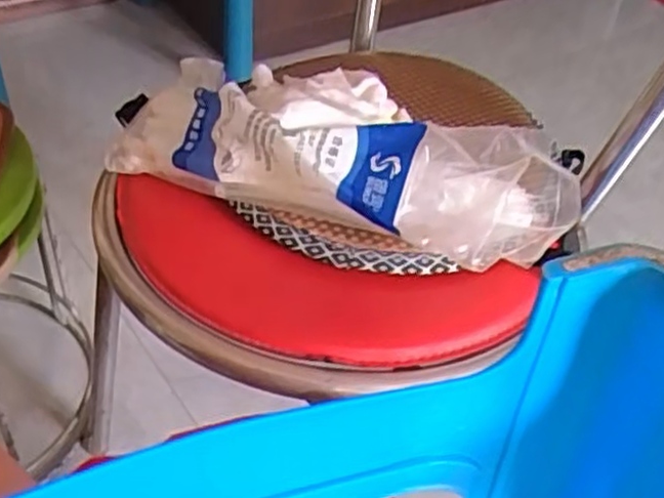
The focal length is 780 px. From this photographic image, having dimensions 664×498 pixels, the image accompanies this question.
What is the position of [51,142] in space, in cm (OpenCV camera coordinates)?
(-48.7, -18.5, 133.1)

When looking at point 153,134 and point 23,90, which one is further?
point 23,90

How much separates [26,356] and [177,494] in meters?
0.88

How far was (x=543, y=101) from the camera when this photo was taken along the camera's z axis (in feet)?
5.34

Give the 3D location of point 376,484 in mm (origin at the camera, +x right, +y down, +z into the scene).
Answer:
(17, 91, 302)

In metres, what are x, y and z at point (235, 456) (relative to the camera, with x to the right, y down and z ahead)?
(-0.034, 0.073, 0.273)

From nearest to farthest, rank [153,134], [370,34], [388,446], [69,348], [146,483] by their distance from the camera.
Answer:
[146,483] → [388,446] → [153,134] → [370,34] → [69,348]

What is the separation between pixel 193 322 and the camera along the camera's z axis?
53.4cm

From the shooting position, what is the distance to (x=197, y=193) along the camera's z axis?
60.6 cm

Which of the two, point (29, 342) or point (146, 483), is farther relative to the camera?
point (29, 342)

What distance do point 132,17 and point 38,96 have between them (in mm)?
508

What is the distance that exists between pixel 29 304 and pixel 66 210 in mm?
266

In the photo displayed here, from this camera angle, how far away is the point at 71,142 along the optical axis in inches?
52.05

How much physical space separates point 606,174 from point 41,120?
1.02 m

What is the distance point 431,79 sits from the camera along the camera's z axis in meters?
0.75

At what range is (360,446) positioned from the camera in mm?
291

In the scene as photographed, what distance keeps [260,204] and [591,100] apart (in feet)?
3.99

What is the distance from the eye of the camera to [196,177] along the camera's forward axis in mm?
596

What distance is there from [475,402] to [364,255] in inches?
10.90

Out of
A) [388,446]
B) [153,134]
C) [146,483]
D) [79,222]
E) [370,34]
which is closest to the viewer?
[146,483]

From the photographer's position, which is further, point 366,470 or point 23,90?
point 23,90

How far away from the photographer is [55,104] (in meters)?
1.34

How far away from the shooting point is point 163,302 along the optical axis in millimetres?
552
